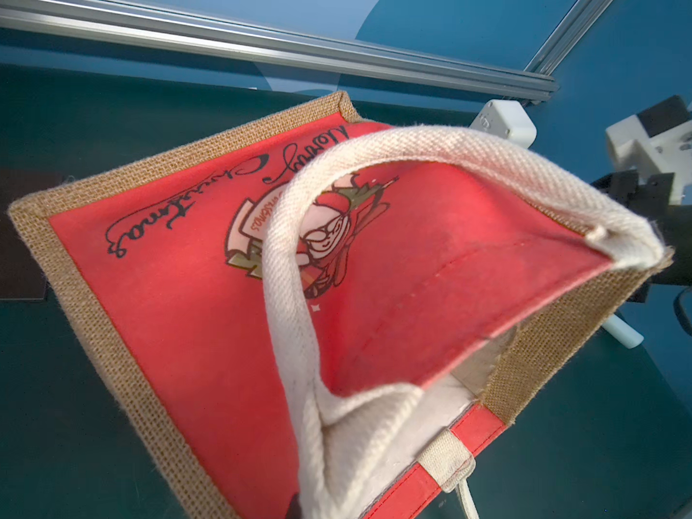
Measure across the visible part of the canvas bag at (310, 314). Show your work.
Physical size ≈ 17.2 cm
Edge pixels: (134, 425), (551, 164)
Size in pixels = √((551 − 134)² + (425 − 164)²) = 492 px
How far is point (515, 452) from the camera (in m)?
0.377
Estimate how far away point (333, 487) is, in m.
0.073
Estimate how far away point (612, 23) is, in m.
0.525
